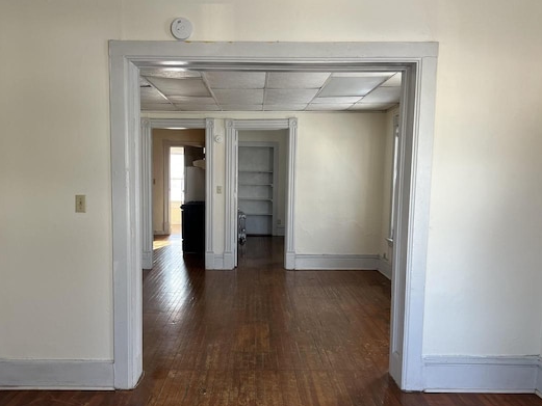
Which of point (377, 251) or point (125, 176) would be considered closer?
point (125, 176)

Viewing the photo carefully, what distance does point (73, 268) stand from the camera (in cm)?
252

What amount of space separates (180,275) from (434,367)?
12.9 ft

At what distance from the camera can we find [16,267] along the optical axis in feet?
8.23

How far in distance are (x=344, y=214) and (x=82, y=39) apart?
4.56 m

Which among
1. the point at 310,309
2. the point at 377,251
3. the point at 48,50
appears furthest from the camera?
the point at 377,251

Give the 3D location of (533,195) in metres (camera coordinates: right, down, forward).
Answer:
(1.61, -0.04, 2.61)

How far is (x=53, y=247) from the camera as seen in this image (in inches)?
99.0

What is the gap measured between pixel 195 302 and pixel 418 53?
327cm

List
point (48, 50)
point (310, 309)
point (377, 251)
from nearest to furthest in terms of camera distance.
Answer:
point (48, 50)
point (310, 309)
point (377, 251)

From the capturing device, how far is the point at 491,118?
2571 millimetres

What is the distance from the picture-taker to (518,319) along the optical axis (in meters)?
2.64

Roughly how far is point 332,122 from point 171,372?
4388mm

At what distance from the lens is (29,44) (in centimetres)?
246

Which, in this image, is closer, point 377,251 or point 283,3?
point 283,3

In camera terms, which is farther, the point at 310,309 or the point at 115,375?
the point at 310,309

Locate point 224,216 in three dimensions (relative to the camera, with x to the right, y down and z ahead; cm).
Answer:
(-71, 21, 618)

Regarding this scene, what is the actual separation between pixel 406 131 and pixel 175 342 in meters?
2.40

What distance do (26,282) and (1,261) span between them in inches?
8.0

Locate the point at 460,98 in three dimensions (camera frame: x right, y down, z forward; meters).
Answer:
(1.14, -0.63, 2.56)

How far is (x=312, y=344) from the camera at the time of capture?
3.38 m

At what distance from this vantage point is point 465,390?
2.63 metres

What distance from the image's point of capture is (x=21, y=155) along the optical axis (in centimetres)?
248
